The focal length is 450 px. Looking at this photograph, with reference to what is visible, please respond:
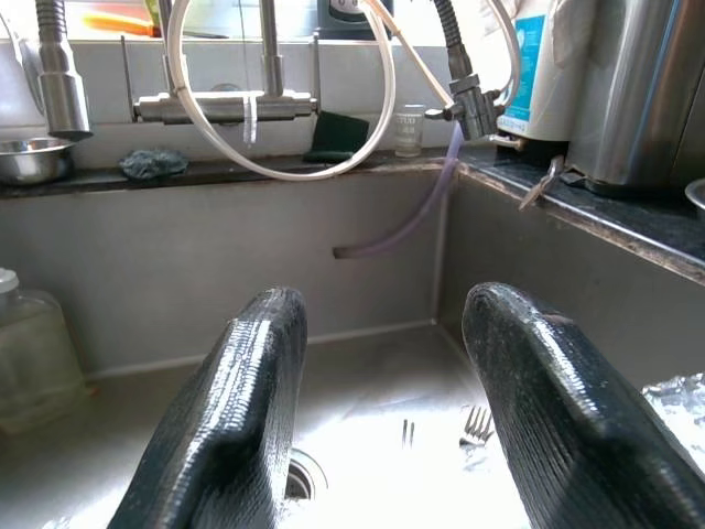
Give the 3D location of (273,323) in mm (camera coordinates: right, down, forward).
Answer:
(-14, 11, 76)

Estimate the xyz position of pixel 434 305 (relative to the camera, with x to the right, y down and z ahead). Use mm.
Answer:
(110, 60, 610)

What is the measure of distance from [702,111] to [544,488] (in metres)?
0.413

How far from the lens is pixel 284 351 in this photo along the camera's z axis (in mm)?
74

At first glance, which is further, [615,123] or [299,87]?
[299,87]

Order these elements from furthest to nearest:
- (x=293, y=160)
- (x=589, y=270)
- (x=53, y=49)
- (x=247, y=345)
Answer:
(x=293, y=160)
(x=589, y=270)
(x=53, y=49)
(x=247, y=345)

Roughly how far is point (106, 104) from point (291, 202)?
0.705 feet

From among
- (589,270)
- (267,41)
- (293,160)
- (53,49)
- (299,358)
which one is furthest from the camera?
(293,160)

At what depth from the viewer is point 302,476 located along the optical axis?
1.340 ft

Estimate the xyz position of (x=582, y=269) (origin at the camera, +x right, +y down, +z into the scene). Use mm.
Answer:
(184, 5, 354)

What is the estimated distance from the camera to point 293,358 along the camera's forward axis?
0.084 meters

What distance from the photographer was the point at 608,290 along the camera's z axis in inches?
13.02

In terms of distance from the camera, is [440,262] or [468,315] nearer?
[468,315]

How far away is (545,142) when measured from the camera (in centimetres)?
48.5

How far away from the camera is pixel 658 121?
35.9 cm

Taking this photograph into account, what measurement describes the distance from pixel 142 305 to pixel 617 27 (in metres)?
0.545

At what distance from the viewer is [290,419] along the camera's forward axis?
0.256 feet

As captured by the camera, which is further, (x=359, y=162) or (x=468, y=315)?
(x=359, y=162)

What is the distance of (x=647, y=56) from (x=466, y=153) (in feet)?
0.703

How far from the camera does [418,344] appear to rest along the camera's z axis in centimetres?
58.1

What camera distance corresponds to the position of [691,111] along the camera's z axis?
1.158ft

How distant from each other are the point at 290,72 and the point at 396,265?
0.263m

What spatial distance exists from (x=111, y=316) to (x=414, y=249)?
371mm
